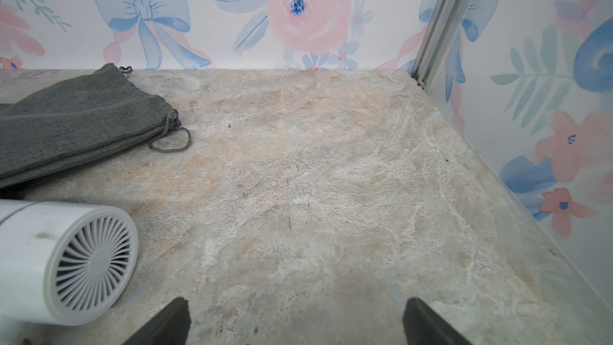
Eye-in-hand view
Lining the jaws up with the grey drawstring pouch seen at column 67, row 122 requires a translation of 10.7 in to the left and 1.1 in up.
The approach-axis offset between the TCP and the grey drawstring pouch seen at column 67, row 122 is 7.8 in.
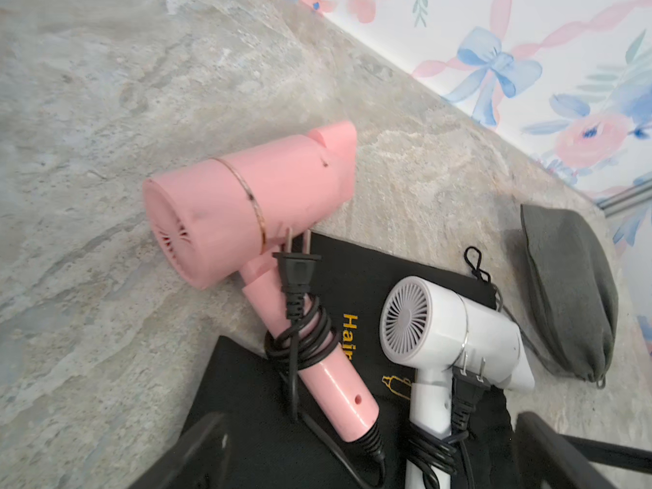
Lining the jaws up with the pink hair dryer seen at column 246, row 202 requires a translation of 2.9 in to the left and 0.8 in up.
The approach-axis offset between the TCP and the flat black pouch seen at column 246, row 449 is 2.4 in.
